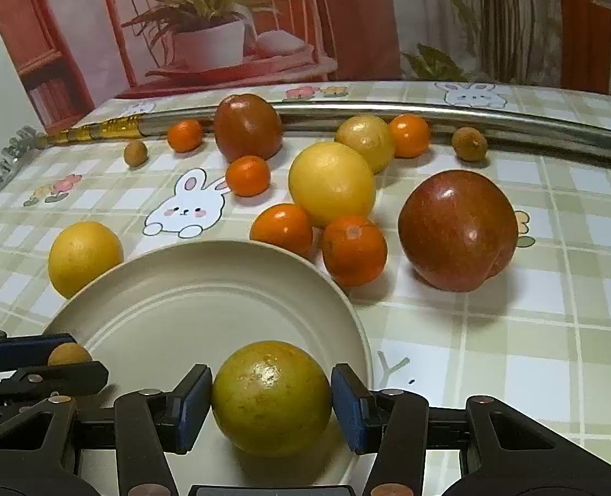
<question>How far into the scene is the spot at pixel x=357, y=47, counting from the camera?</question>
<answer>63.1 centimeters.</answer>
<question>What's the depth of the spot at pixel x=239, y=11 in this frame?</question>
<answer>61.4 centimeters.</answer>
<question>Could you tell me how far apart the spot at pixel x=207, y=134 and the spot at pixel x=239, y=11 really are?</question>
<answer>34.3 centimeters.</answer>
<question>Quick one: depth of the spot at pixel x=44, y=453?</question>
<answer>5.8 centimeters.</answer>
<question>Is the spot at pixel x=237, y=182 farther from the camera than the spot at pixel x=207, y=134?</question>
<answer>No.</answer>
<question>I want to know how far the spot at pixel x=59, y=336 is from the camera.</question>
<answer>20.0 centimeters.</answer>
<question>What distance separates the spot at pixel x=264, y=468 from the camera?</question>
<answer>15.9 centimeters.</answer>
